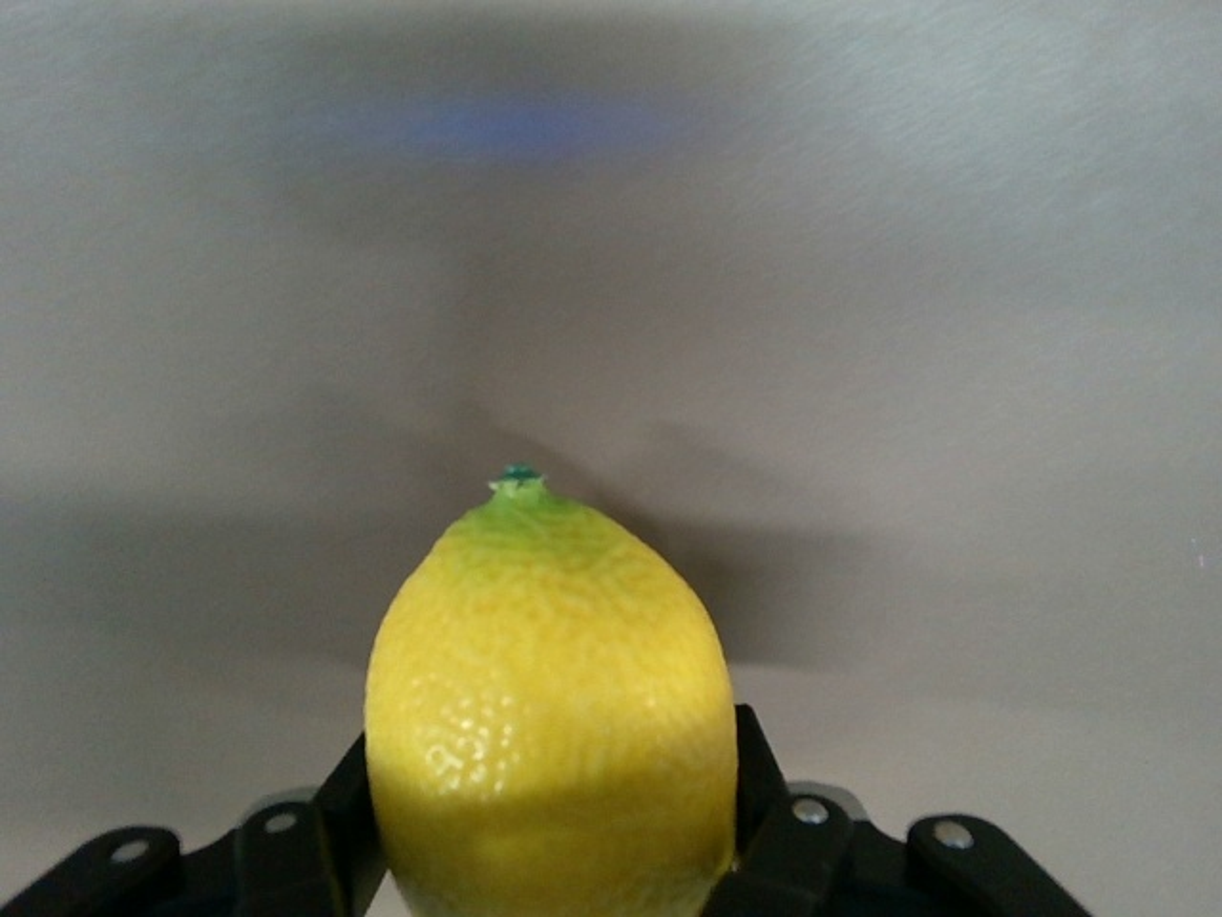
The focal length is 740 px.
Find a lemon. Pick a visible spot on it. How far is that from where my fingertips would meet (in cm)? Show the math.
Where the fingertips would meet: pixel (567, 730), depth ≈ 16.4 cm
Lemon: pixel (554, 753), depth ≈ 10.4 cm
Forward = object depth − fingertip depth = 10.4 − 16.4 = -6.0 cm
Right of the fingertips ≈ 0.2 cm
Down from the fingertips ≈ -1.8 cm
Distance = √(forward² + right² + down²) = √((-6.0)² + 0.2² + (-1.8)²) = 6.3 cm
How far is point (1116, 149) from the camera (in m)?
0.119
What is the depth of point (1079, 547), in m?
0.152
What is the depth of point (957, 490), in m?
0.148
